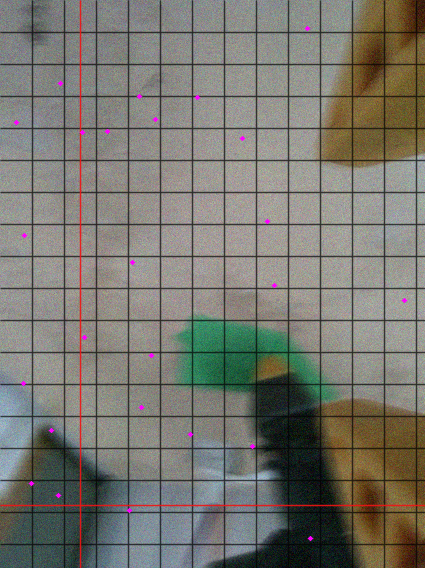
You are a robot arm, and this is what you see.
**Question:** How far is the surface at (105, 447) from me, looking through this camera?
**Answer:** 25.3 inches

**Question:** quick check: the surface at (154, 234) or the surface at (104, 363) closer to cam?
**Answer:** the surface at (154, 234)

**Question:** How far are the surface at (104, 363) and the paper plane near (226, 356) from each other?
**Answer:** 6.2 inches

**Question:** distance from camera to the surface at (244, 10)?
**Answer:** 7.2 inches

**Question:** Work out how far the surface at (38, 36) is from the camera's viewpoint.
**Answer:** 8.0 inches

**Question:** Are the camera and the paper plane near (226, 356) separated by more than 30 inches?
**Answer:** no

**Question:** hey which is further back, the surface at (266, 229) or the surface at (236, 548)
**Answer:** the surface at (236, 548)

